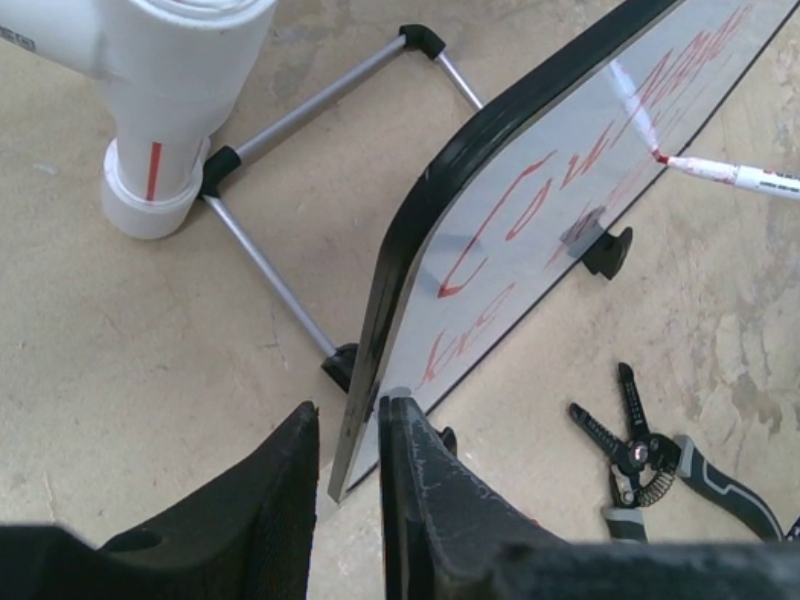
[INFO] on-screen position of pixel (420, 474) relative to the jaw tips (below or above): below
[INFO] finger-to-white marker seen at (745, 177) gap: 216 millimetres
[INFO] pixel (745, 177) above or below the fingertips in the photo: above
